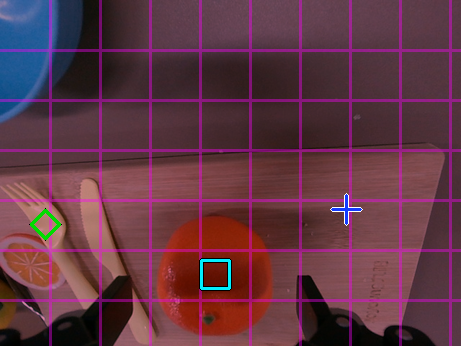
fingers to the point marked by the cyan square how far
0.5 in.
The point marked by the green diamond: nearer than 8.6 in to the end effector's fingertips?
Yes.
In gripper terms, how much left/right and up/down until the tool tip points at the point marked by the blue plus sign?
Right: 3.3 in, then up: 1.5 in.
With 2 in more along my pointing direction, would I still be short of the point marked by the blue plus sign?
No.
